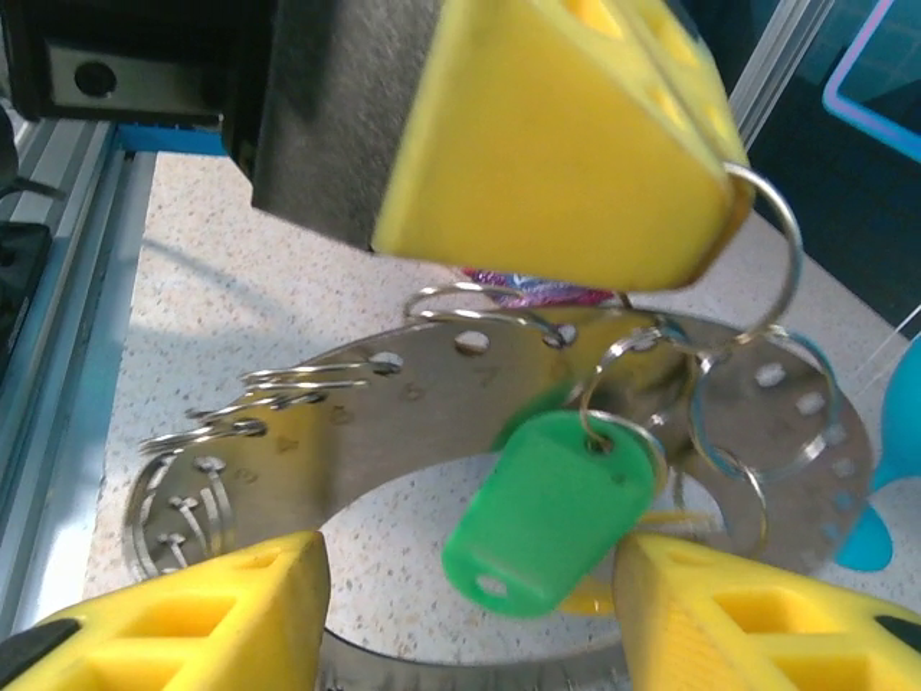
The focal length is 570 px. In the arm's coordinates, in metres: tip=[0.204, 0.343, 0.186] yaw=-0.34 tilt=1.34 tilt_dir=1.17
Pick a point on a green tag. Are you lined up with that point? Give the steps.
Green tag: pixel (557, 500)
Where the gripper would land if it went straight down: (471, 560)
Offset right in the image ≈ 0.011 m
Offset up in the image ≈ 0.005 m
Image right, in the arm's axes = (cos(yaw), sin(yaw)) = (cos(-0.34), sin(-0.34)) = (0.943, -0.333)
Image up, in the arm's axes = (-sin(yaw), cos(yaw)) = (0.333, 0.943)
Move = offset right × image right + offset up × image up = 0.011 × (0.943, -0.333) + 0.005 × (0.333, 0.943) = (0.012, 0.001) m
Goal = tip + move = (0.204, 0.343) + (0.012, 0.001) = (0.216, 0.344) m
Length of the move = √(0.012² + 0.001²) = 0.012 m
Lined up (within 0.02 m)? 0.012 < 0.02, so yes
